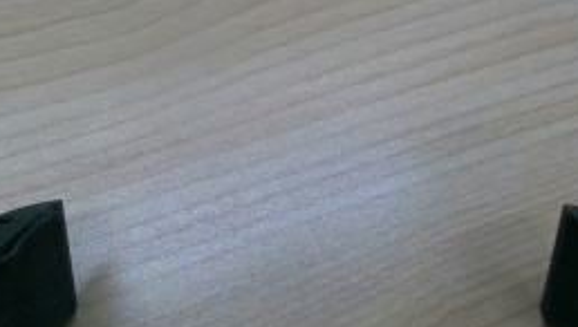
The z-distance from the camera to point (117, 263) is 0.100 m.
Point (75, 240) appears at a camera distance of 0.101 m.
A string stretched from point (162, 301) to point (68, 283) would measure 0.022 m.
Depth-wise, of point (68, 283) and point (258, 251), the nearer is point (68, 283).
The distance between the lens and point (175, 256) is 0.102 m.
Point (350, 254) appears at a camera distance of 0.105 m.
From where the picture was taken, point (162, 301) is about 0.097 m away.
